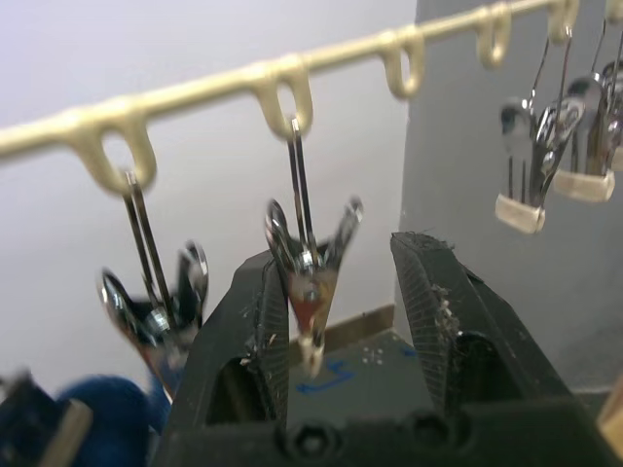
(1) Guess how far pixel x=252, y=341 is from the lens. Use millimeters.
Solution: Approx. 68 mm.
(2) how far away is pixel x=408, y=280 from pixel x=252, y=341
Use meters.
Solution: Approx. 0.041 m.
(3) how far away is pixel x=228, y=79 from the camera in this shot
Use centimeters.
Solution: Approx. 10.9 cm.
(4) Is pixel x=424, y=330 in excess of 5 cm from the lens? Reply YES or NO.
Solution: YES.
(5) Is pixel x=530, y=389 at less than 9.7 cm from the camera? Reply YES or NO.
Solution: YES.
